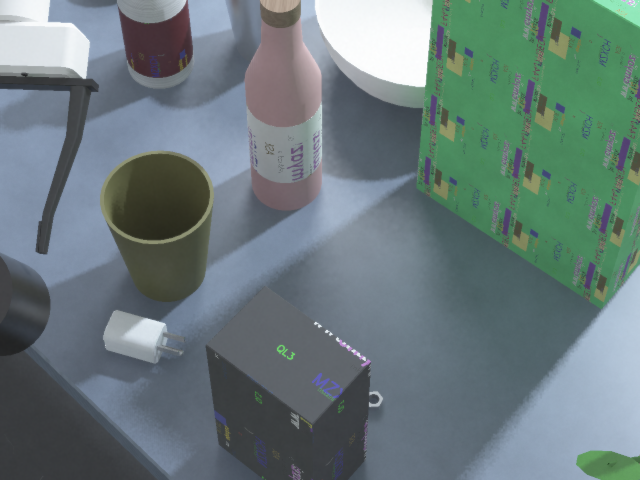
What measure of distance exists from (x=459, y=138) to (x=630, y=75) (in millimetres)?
214

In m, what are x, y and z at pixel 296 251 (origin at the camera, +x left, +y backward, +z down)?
(0.019, -1.258, 0.010)

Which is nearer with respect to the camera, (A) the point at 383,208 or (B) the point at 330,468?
(B) the point at 330,468

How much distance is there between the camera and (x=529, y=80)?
108.4 centimetres

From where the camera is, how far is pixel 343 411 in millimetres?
1038

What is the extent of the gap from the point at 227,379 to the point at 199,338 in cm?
16.9

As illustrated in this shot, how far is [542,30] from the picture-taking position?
103.6cm

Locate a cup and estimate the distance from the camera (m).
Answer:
[160,212], 1.234 m

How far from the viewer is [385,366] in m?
1.199

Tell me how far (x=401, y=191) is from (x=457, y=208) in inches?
2.07

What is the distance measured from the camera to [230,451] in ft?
3.783

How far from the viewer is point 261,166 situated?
1240 mm

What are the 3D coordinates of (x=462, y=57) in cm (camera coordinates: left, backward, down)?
(-10.5, -111.9, -13.4)

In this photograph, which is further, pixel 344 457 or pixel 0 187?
pixel 0 187

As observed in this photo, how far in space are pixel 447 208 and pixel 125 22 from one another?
316mm

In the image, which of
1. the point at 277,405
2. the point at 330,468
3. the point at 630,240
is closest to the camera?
the point at 277,405

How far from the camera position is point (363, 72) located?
1.262 metres

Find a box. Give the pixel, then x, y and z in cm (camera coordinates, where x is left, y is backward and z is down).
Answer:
(288, 393), at (2.1, -101.1, 10.2)

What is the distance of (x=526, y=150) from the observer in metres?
1.145
